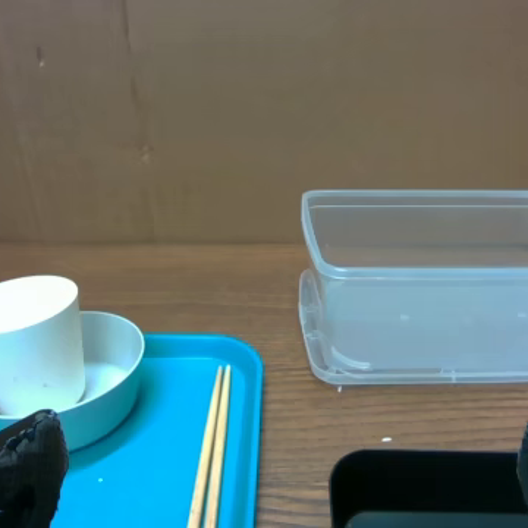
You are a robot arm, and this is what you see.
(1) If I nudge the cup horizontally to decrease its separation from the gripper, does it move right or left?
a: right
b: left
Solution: a
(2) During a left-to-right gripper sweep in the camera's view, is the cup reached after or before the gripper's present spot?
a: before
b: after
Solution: a
